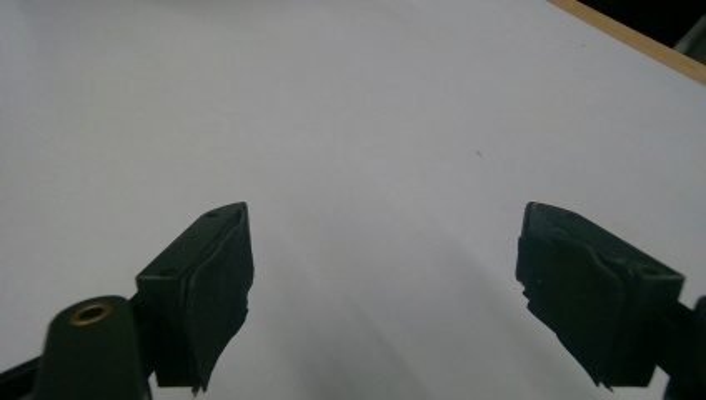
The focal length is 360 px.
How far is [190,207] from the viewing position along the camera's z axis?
16.4cm

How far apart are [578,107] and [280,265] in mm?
233

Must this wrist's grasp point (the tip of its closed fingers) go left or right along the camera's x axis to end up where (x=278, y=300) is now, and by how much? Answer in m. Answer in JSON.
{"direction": "left", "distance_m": 0.038}

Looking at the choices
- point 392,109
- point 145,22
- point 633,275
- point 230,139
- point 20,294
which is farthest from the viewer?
point 145,22

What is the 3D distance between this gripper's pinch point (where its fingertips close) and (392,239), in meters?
0.057

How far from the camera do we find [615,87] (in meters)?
0.275

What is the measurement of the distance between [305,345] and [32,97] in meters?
0.197

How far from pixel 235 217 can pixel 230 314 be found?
0.022 m

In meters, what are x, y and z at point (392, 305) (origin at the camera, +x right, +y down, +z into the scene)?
(0.016, 0.044, 0.149)

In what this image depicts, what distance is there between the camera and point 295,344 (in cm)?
13.5

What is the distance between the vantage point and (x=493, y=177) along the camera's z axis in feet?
0.657

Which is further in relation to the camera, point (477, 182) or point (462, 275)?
point (477, 182)

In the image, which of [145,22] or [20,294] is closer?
[20,294]

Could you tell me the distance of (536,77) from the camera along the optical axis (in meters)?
0.269

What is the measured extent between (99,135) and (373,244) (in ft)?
0.488

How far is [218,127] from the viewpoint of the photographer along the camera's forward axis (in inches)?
7.75

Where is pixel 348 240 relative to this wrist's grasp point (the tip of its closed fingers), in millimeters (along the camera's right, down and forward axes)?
(-10, 12, 52)

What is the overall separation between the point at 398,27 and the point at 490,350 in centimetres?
24.6

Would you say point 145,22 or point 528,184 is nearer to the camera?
point 528,184

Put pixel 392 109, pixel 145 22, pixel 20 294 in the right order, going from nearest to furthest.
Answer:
pixel 20 294 → pixel 392 109 → pixel 145 22

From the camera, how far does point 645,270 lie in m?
0.063

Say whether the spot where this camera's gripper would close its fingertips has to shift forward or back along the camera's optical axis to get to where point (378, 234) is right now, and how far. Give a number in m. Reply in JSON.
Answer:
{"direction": "forward", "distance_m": 0.056}

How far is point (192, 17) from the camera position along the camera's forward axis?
259mm

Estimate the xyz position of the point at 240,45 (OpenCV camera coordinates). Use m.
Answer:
(-0.076, -0.104, 0.245)

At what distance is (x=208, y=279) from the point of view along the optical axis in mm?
69

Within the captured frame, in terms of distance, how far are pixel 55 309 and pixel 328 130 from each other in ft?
0.474

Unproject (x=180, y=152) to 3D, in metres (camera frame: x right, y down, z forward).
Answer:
(-0.087, -0.024, 0.183)
